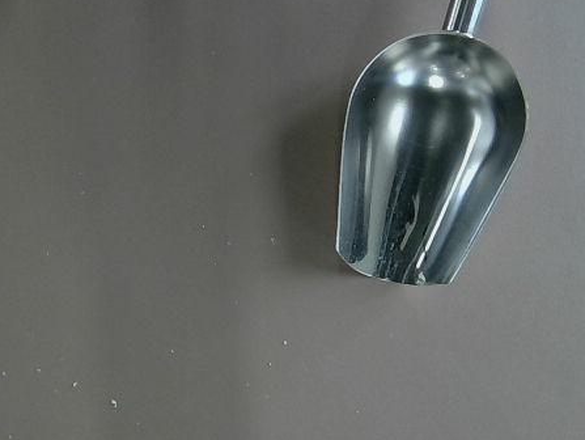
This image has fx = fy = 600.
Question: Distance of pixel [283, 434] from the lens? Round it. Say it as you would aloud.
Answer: Thirty-eight centimetres.

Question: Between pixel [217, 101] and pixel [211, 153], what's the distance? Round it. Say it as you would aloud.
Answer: Three centimetres.

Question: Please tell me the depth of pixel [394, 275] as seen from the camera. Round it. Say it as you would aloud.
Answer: Thirty-six centimetres.

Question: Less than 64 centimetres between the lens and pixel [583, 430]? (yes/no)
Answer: Yes.

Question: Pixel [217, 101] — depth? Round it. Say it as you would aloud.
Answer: Thirty-seven centimetres.

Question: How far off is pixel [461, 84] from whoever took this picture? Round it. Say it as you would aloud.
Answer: Thirty-four centimetres.

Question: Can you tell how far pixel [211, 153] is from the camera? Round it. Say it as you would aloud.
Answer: Thirty-seven centimetres.

